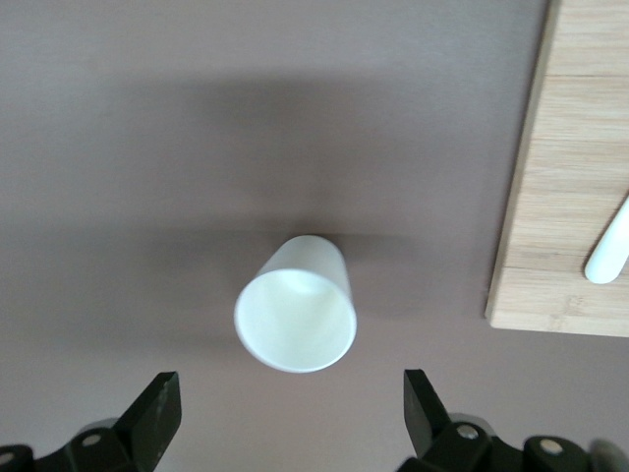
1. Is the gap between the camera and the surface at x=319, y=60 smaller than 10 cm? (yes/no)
No.
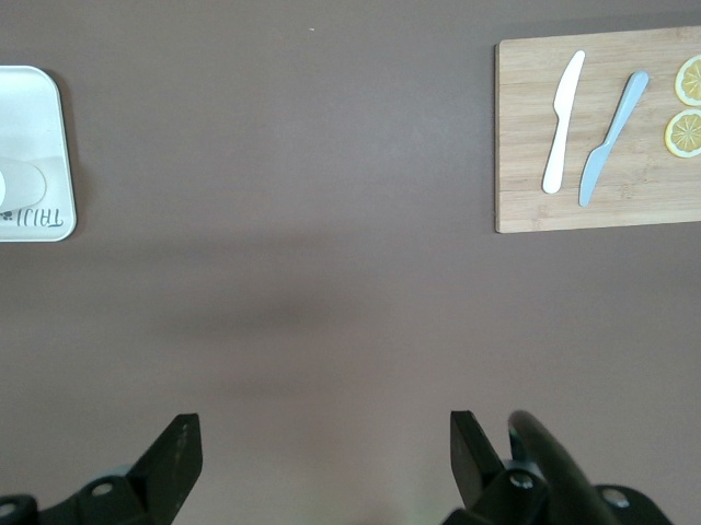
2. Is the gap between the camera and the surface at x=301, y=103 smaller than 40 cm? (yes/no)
No.
